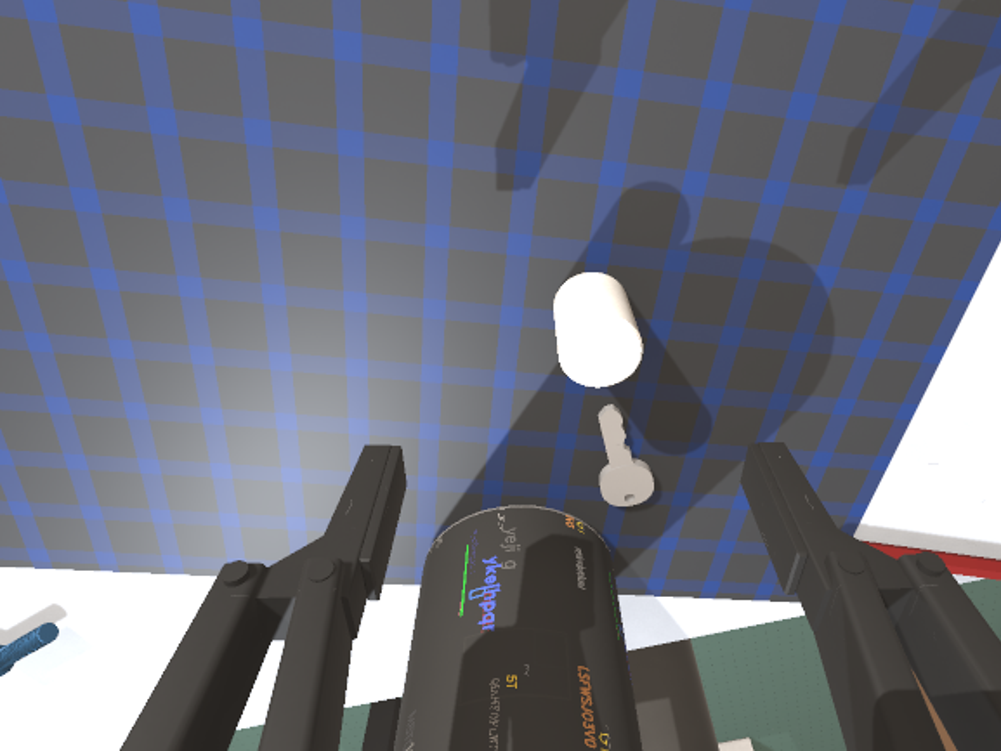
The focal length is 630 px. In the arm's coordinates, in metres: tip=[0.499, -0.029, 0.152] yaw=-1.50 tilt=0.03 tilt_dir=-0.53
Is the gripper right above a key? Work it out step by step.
Key: at (621, 469)
Spot straight below the gripper: (561, 341)
Offset right in the image ~ 0.022 m
Offset up in the image ~ -0.051 m
Image right, in the arm's axes = (cos(yaw), sin(yaw)) = (cos(-1.50), sin(-1.50)) = (0.071, -0.997)
Image up, in the arm's axes = (-sin(yaw), cos(yaw)) = (0.997, 0.071)
Move = offset right * image right + offset up * image up = 0.022 * (0.071, -0.997) + (-0.051) * (0.997, 0.071) = (-0.049, -0.026) m
Goal = tip + move = (0.499, -0.029) + (-0.049, -0.026) = (0.450, -0.055) m
Length of the move = sqrt((-0.049)**2 + (-0.026)**2) = 0.055 m
Lined up (within 0.02 m)? 0.055 >= 0.02, so no
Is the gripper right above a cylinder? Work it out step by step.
Cylinder: at (595, 330)
Spot straight below the gripper: (561, 341)
Offset right in the image ~ 0.007 m
Offset up in the image ~ 0.020 m
Image right, in the arm's axes = (cos(yaw), sin(yaw)) = (cos(-1.50), sin(-1.50)) = (0.071, -0.997)
Image up, in the arm's axes = (-sin(yaw), cos(yaw)) = (0.997, 0.071)
Move = offset right * image right + offset up * image up = 0.007 * (0.071, -0.997) + 0.020 * (0.997, 0.071) = (0.020, -0.006) m
Goal = tip + move = (0.499, -0.029) + (0.020, -0.006) = (0.519, -0.035) m
Length of the move = sqrt(0.020**2 + (-0.006)**2) = 0.021 m
Lined up (within 0.02 m)? 0.021 >= 0.02, so no
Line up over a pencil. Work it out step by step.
Pencil: at (974, 564)
Spot straight below the gripper: (561, 341)
Offset right in the image ~ 0.169 m
Offset up in the image ~ -0.102 m
Image right, in the arm's axes = (cos(yaw), sin(yaw)) = (cos(-1.50), sin(-1.50)) = (0.071, -0.997)
Image up, in the arm's axes = (-sin(yaw), cos(yaw)) = (0.997, 0.071)
Move = offset right * image right + offset up * image up = 0.169 * (0.071, -0.997) + (-0.102) * (0.997, 0.071) = (-0.090, -0.176) m
Goal = tip + move = (0.499, -0.029) + (-0.090, -0.176) = (0.409, -0.205) m
Length of the move = sqrt((-0.090)**2 + (-0.176)**2) = 0.198 m
Already lined up (within 0.02 m)? 0.198 >= 0.02, so no
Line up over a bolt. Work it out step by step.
Bolt: at (26, 646)
Spot straight below the gripper: (561, 341)
Offset right in the image ~ -0.207 m
Offset up in the image ~ -0.130 m
Image right, in the arm's axes = (cos(yaw), sin(yaw)) = (cos(-1.50), sin(-1.50)) = (0.071, -0.997)
Image up, in the arm's axes = (-sin(yaw), cos(yaw)) = (0.997, 0.071)
Move = offset right * image right + offset up * image up = -0.207 * (0.071, -0.997) + (-0.130) * (0.997, 0.071) = (-0.144, 0.197) m
Goal = tip + move = (0.499, -0.029) + (-0.144, 0.197) = (0.355, 0.168) m
Length of the move = sqrt((-0.144)**2 + 0.197**2) = 0.244 m
Already lined up (within 0.02 m)? 0.244 >= 0.02, so no
